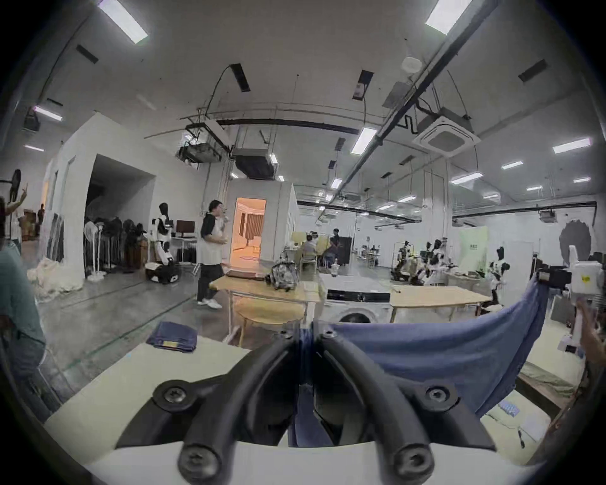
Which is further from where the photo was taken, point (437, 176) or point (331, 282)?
point (437, 176)

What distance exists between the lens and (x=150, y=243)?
11.659 feet

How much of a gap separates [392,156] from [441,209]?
3124 millimetres

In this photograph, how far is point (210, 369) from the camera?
0.63 metres

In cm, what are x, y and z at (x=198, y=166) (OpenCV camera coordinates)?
(-371.6, -272.1, 533.4)

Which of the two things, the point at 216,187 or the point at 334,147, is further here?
the point at 334,147

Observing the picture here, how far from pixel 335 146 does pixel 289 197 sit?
3.12m

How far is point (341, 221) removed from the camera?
8410 millimetres

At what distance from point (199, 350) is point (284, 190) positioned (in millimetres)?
6081

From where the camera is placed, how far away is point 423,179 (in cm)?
604.5

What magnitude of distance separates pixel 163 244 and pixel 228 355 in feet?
10.46

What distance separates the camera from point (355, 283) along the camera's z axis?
1658mm

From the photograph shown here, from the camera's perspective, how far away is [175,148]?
4337 millimetres

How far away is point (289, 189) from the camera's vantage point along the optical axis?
20.785ft

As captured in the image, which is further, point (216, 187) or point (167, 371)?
point (216, 187)

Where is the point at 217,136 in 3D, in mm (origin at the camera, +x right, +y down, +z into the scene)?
(-2052, -2545, 3496)

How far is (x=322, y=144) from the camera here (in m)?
6.88

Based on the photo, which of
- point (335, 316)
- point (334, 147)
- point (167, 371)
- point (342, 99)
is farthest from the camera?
point (334, 147)

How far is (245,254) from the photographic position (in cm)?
648.1

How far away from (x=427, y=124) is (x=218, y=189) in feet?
19.66

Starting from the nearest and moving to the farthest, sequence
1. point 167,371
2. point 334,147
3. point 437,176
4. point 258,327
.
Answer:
1. point 167,371
2. point 258,327
3. point 437,176
4. point 334,147

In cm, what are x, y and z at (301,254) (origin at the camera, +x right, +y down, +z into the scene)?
(-6.8, 37.4, 612.1)

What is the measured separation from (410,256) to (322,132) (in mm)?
5791
